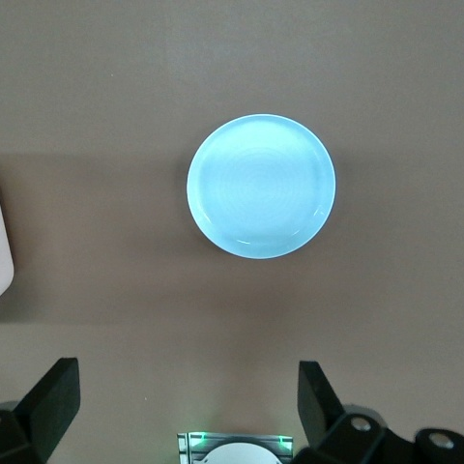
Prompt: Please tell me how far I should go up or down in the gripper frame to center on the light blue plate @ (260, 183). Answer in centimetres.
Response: up: 8.7 cm

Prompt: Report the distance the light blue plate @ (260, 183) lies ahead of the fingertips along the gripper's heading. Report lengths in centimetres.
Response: ~32.5 cm

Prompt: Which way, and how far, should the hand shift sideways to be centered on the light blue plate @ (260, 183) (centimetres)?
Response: right: 6.9 cm

